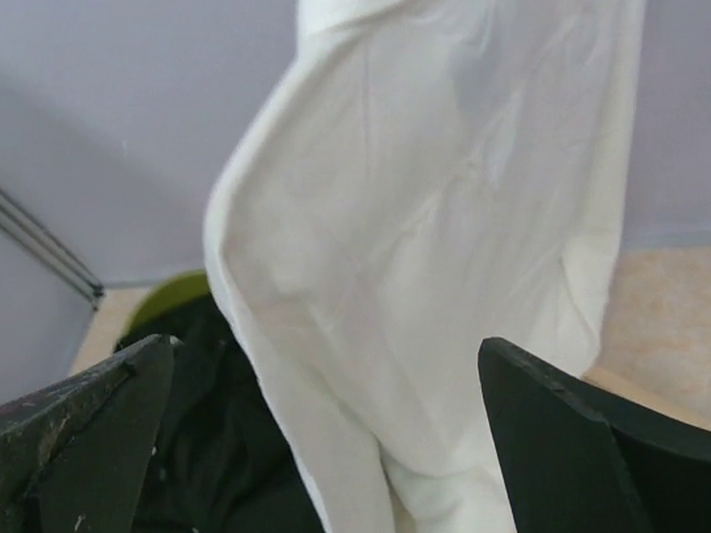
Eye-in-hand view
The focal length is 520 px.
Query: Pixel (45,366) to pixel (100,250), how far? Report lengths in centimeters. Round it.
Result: They're about 21 centimeters apart.
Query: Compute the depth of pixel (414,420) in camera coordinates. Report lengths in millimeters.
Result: 406 millimeters from the camera.
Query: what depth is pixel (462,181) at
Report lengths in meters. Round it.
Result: I'd estimate 0.30 meters.
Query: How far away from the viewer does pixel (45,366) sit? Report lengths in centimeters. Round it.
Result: Maybe 82 centimeters.
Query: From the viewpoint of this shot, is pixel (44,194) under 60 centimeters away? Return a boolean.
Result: False
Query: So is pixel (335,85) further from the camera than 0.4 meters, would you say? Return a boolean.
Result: False
